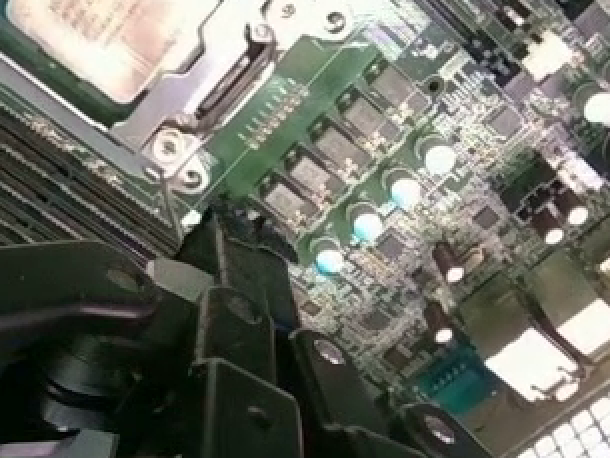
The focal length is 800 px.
Query: does the point at (193, 361) sit further than 6 inches away from the lens
Result: No
Query: does the point at (255, 55) sit further than 5.2 inches away from the lens
Result: Yes
Query: does the point at (373, 53) sit further than 6 inches away from the lens
Result: Yes
Query: does the point at (53, 137) sit further than 6 inches away from the lens
Result: Yes
Query: does the point at (609, 171) sit further than 4 inches away from the lens
Result: Yes
Query: does the point at (181, 113) sit further than 5.3 inches away from the lens
Result: Yes
